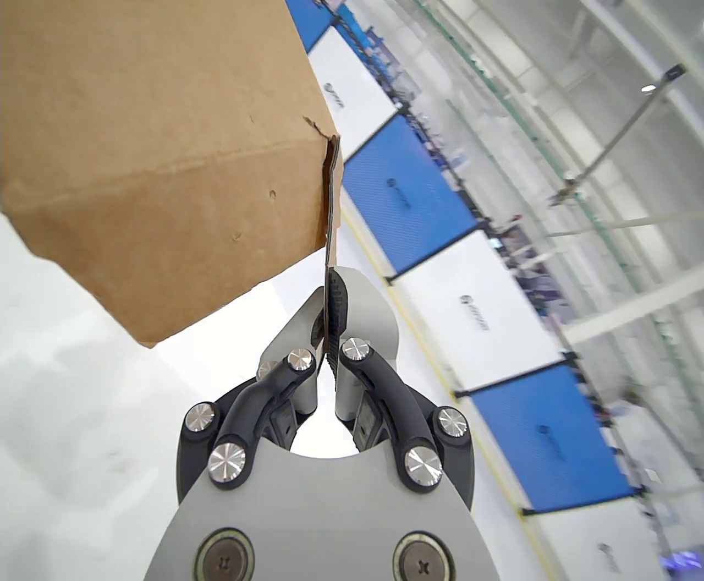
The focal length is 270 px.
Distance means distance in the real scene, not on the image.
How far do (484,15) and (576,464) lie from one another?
4985 millimetres

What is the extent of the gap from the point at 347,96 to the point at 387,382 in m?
3.245

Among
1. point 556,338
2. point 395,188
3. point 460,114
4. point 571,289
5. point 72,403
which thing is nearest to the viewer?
point 72,403

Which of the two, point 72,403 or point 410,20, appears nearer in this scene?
point 72,403

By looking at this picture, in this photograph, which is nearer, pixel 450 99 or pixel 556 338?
pixel 556 338

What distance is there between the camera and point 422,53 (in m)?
3.521

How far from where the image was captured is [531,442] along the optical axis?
179.9 centimetres

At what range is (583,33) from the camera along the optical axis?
97.47 inches

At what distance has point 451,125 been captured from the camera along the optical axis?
3439 mm

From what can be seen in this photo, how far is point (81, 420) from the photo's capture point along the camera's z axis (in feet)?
0.800

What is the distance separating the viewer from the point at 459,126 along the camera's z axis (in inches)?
133.73

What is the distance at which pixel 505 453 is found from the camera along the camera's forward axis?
1.904 m

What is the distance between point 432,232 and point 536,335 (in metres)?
1.116

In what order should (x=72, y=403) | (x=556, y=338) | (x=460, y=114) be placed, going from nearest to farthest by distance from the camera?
(x=72, y=403)
(x=556, y=338)
(x=460, y=114)

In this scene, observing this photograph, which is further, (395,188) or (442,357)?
(395,188)

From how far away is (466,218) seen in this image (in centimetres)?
211.1

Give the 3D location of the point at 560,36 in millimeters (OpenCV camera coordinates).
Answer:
(2674, -2877, 2645)

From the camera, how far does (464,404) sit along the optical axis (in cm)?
204.4

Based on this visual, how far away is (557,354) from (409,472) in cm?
226.0

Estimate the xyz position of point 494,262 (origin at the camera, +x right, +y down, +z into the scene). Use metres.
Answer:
(1.178, -0.141, 1.886)

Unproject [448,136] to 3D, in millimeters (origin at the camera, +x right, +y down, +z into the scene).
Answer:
(1555, -1977, 3461)

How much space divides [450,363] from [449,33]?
433.7 centimetres

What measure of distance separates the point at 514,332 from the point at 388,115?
7.251 ft
